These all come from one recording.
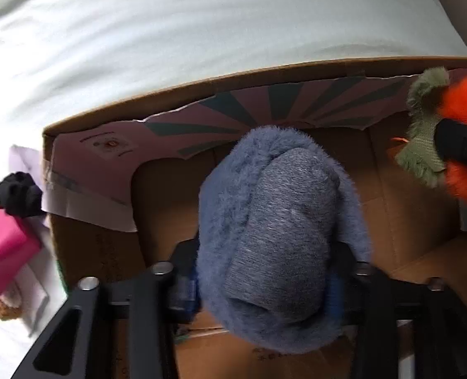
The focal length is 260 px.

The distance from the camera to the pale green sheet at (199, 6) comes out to 8.3 inches.
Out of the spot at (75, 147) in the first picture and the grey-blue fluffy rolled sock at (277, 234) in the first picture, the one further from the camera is the spot at (75, 147) in the first picture.
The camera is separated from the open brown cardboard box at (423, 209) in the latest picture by 7.3 inches.
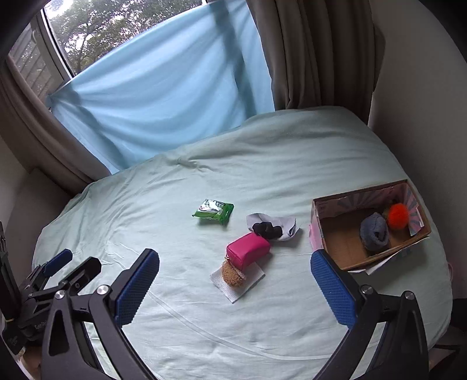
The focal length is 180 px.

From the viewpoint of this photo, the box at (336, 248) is 15.3 inches away.
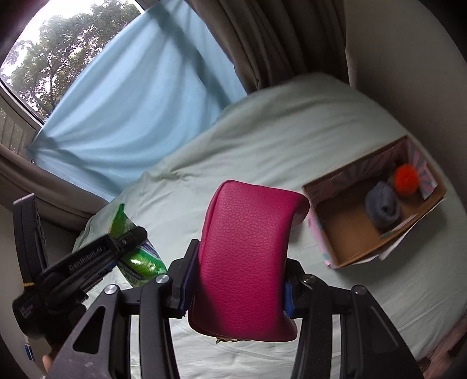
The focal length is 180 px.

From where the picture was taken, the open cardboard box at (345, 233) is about 13.2 inches away.
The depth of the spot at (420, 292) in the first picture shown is 2.5 inches.
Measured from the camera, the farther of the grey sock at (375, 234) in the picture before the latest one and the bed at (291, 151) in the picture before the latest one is the bed.
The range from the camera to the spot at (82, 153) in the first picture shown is 5.4 inches.
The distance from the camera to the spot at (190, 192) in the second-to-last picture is 24.8 inches.
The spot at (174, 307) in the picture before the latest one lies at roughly 16.4 inches from the camera.
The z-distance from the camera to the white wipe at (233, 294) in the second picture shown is 16.1 inches.
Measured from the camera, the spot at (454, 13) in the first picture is 10.4 inches away.
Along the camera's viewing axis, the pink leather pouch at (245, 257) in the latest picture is 3.2 inches out.
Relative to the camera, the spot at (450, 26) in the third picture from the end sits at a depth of 7.5 inches.
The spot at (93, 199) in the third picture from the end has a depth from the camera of 5.8 inches.
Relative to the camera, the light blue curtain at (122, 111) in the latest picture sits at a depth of 27.5 inches.
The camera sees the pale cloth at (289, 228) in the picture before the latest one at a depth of 17.9 inches.
